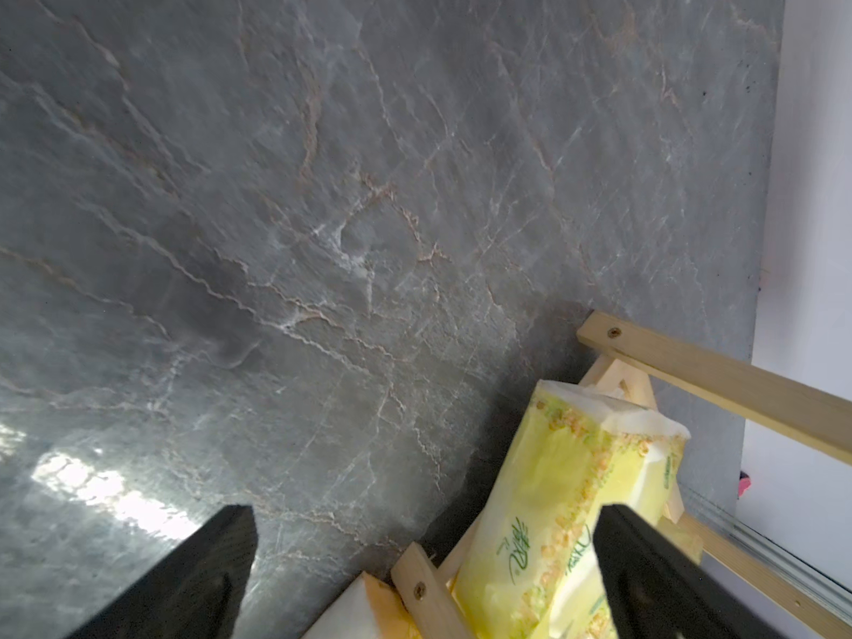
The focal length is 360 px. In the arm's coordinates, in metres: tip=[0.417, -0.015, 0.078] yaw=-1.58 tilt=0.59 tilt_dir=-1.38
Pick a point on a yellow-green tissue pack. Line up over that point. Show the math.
Yellow-green tissue pack: at (595, 452)
Going straight down, the gripper lands at: (331, 405)
Gap right in the picture ≈ 0.090 m
Gap up in the picture ≈ -0.022 m
Picture right, in the arm's axes = (cos(yaw), sin(yaw)) = (cos(-1.58), sin(-1.58)) = (-0.009, -1.000)
Picture up, in the arm's axes = (-sin(yaw), cos(yaw)) = (1.000, -0.009)
Move = gap right × picture right + gap up × picture up = 0.090 × (-0.009, -1.000) + (-0.022) × (1.000, -0.009) = (-0.023, -0.090) m
New position = tip + move = (0.417, -0.015) + (-0.023, -0.090) = (0.394, -0.105) m
Length of the move = √((-0.023)² + (-0.090)²) = 0.093 m
Lined up before the move (within 0.02 m)? 0.093 ≥ 0.02, so no
